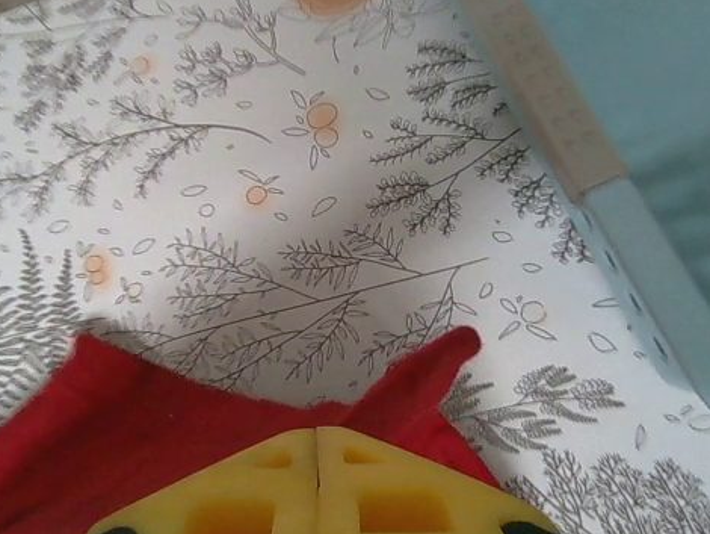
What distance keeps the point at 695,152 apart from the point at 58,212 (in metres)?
0.257

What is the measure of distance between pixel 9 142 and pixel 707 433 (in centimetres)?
30.8

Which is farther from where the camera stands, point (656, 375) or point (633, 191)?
point (656, 375)

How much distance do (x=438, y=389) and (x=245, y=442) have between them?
73 mm

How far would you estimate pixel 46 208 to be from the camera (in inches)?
10.16

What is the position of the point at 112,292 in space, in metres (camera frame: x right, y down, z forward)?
(-0.103, 0.011, 0.245)

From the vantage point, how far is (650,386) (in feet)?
0.670

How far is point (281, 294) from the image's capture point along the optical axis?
9.12 inches

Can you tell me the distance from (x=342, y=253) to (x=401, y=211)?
0.028m

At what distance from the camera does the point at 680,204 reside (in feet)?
0.682

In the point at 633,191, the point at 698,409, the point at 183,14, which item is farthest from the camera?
the point at 183,14

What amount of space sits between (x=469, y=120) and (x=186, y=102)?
0.123 m

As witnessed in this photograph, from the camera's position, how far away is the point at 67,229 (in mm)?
254

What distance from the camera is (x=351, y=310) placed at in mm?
226

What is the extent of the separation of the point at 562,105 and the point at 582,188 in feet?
0.068

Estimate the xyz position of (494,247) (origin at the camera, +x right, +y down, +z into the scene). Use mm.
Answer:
(51, -7, 220)

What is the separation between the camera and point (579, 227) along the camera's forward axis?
0.684 feet

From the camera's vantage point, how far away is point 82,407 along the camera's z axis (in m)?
0.231

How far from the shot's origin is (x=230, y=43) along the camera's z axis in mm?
255

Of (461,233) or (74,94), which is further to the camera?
(74,94)

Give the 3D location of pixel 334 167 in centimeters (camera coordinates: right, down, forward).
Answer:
(-0.8, -4.0, 23.7)

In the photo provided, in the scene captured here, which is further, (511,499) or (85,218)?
(85,218)

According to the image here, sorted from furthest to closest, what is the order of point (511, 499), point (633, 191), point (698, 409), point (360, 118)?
point (360, 118)
point (698, 409)
point (633, 191)
point (511, 499)
